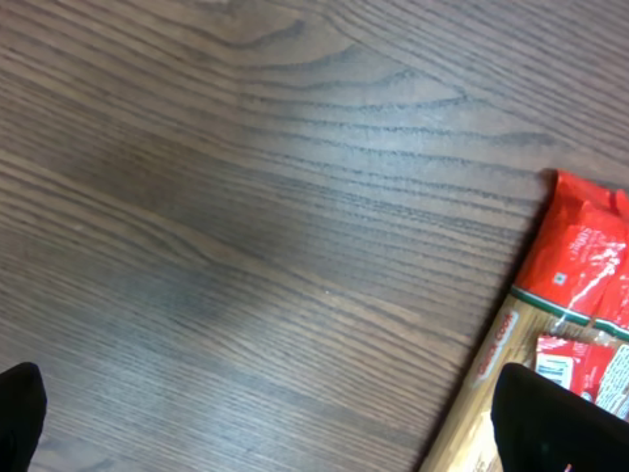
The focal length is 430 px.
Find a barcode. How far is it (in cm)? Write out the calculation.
Position in the image: (553, 367)
Endpoints: (536, 369), (572, 373)
Apparent size = sqrt((572 - 536)**2 + (373 - 369)**2) = 36 px
Actual size ~ 1.7 cm
Depth = focal length * actual size / apparent size = 430 * 1.7 / 36 = 20.3 cm
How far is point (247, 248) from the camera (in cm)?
24.0
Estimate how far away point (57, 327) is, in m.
0.25
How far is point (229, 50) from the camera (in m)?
0.22
